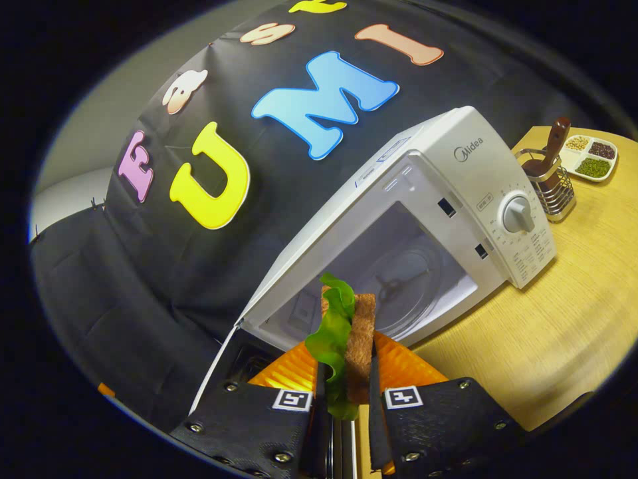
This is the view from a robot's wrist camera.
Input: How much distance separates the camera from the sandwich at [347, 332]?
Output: 4.7 inches.
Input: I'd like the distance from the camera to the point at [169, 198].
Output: 24.7 inches.
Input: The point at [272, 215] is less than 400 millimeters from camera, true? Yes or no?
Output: No.
